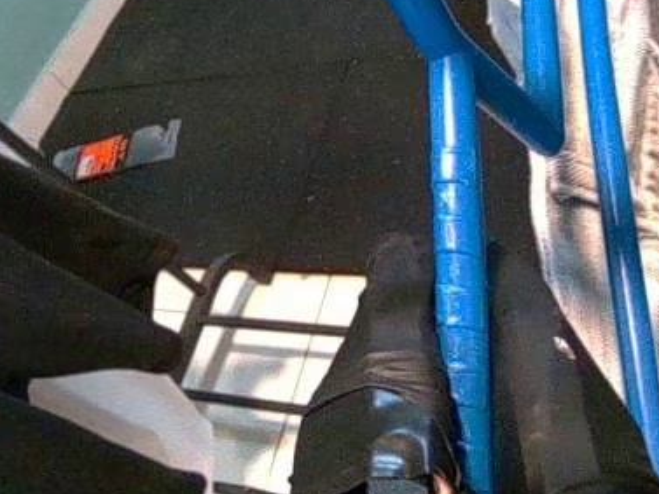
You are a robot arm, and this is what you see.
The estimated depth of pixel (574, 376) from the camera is 68 millimeters.
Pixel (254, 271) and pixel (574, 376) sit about 1076 millimeters from each other.
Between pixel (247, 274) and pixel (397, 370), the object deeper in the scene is pixel (247, 274).
